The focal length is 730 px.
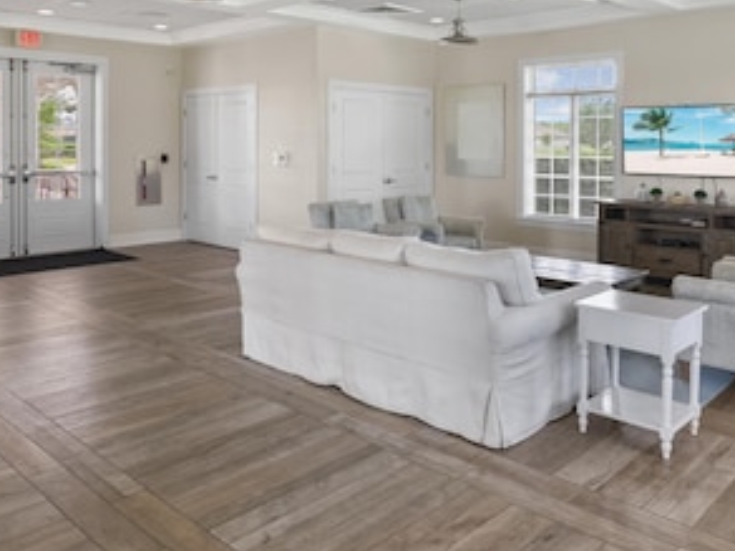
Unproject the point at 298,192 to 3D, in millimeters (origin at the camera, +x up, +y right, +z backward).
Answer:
(1036, -802, -8833)

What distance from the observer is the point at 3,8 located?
8.40m

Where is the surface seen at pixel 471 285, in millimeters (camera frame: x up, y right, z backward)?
(-36, 507, -3460)

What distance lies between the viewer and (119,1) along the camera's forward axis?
7.72 metres

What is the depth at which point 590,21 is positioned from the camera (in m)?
7.64

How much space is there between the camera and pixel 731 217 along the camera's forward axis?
643 centimetres

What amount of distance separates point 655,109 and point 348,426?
521 centimetres

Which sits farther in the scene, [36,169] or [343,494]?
[36,169]

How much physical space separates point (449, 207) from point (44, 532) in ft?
23.9

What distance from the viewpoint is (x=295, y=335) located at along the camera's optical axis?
4.67m

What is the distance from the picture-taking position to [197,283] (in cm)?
776

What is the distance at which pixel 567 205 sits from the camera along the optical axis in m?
8.47

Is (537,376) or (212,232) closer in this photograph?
(537,376)

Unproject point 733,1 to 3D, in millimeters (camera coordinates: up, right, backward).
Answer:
(2646, 3547, -6401)

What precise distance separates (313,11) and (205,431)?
17.5ft

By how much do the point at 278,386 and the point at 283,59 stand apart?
17.7 ft

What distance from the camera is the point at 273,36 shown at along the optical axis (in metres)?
8.93

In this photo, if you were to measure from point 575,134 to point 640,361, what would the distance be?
4.18 m

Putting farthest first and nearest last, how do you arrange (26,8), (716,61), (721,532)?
(26,8), (716,61), (721,532)

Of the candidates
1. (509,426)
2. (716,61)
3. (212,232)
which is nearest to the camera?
(509,426)

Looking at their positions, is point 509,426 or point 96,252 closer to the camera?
point 509,426

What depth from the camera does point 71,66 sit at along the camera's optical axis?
9.58 metres

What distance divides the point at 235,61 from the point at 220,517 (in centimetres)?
758
